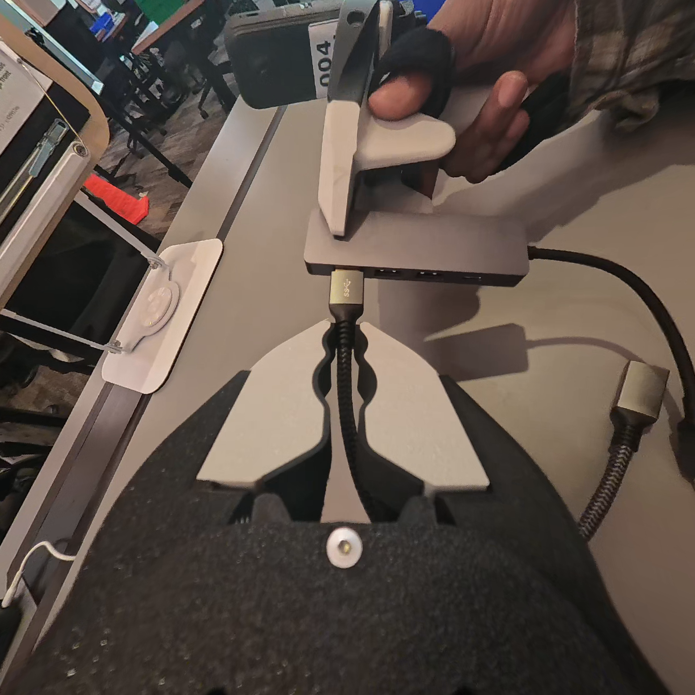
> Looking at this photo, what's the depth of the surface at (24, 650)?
29.2 cm
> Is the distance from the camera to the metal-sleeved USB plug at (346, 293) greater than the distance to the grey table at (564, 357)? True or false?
false
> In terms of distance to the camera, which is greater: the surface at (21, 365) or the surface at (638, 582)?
the surface at (21, 365)
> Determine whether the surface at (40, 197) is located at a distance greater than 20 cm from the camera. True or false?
true
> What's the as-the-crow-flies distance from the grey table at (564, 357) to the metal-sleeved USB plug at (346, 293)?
14.2 cm
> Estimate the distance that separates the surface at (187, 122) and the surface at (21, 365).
289.0 cm
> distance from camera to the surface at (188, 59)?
241.3 cm
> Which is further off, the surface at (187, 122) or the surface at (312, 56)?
the surface at (187, 122)
